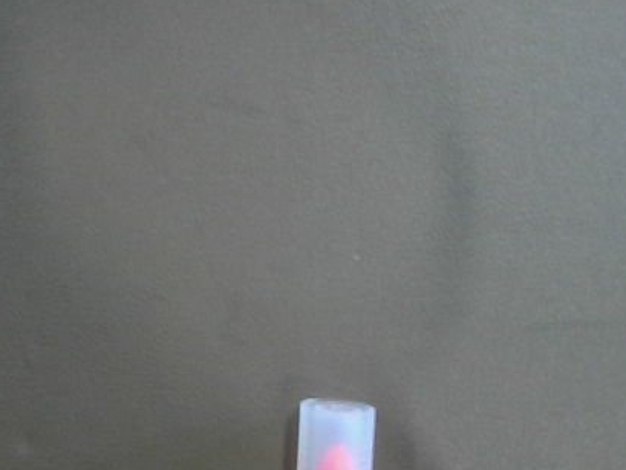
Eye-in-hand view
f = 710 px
**Question:** how about pixel 28,104, is it farther than 40 cm from the camera
**Answer:** no

**Question:** distance camera pixel 136,380
A rough figure will do.
**Answer:** 15 cm

**Question:** Depth of pixel 51,221 from the viewer? A rough figure will do.
**Answer:** 15 cm

**Question:** Would pixel 507,351 be more than 36 cm from the camera in this shot?
**Answer:** no

